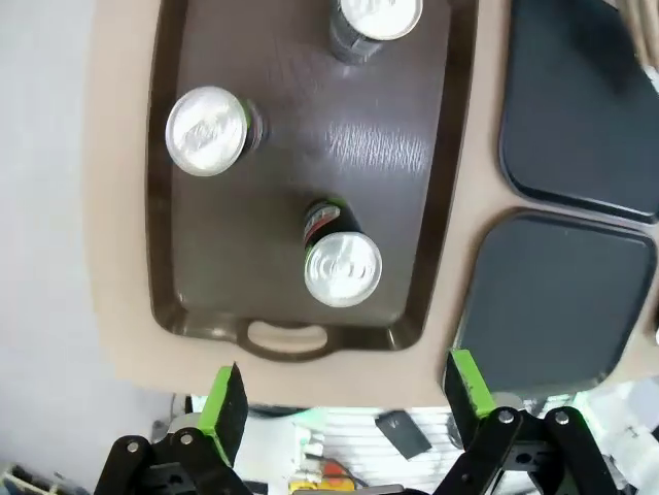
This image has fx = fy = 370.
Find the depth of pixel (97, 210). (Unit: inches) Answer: about 13.4 in
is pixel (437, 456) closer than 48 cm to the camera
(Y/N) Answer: N
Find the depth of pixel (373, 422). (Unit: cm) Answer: about 64.8 cm
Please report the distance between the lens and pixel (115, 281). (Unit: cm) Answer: about 37.0 cm
